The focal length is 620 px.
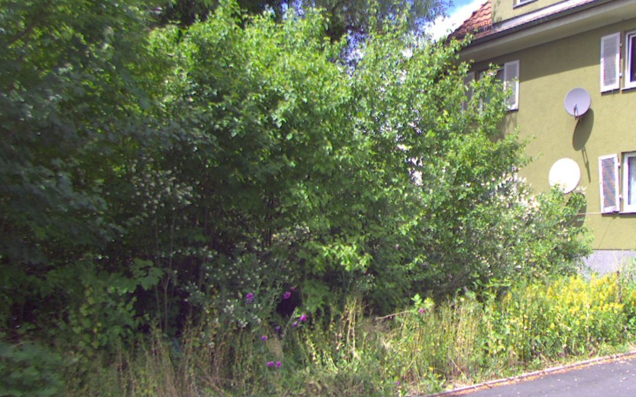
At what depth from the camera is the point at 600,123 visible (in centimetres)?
1425

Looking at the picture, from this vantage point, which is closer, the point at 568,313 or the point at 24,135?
the point at 24,135

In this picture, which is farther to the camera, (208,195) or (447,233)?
(447,233)

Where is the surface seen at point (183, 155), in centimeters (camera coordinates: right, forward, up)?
(-125, 601, 38)

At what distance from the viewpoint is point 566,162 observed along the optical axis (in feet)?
47.5

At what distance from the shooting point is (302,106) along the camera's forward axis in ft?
21.1

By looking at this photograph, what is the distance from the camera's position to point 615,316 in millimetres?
8352

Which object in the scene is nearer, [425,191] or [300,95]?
[300,95]

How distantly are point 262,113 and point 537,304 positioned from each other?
158 inches

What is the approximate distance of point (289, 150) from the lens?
6.69 m

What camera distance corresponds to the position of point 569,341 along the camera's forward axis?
7.58 m

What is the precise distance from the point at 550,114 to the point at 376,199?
31.7 feet

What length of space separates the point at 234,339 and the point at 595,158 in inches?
441

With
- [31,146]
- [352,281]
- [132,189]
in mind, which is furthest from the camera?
[352,281]

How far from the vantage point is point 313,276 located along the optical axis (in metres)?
6.75

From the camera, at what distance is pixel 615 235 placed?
44.9 ft

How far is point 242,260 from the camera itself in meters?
6.59

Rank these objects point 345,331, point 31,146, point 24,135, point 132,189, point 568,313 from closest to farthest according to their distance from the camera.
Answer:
point 24,135
point 31,146
point 132,189
point 345,331
point 568,313

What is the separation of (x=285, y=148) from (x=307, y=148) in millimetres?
315

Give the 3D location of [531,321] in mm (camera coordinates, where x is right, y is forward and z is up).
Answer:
(2585, 7242, -1430)

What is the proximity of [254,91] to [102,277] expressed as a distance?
212cm

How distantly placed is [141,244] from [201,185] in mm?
877

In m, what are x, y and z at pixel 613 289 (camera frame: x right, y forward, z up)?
(4.36, 8.73, -1.29)
